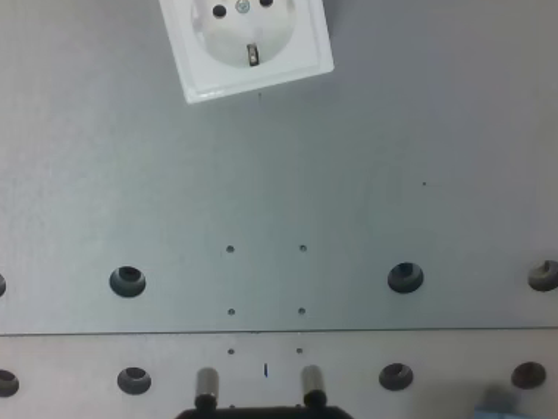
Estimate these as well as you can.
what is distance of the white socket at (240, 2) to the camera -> Around 35.6 cm
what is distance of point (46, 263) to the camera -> Around 43.8 cm
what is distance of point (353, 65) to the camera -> Around 40.4 cm
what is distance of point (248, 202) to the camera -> Around 42.9 cm
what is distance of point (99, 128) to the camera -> Around 41.0 cm
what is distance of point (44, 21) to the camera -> Around 38.9 cm
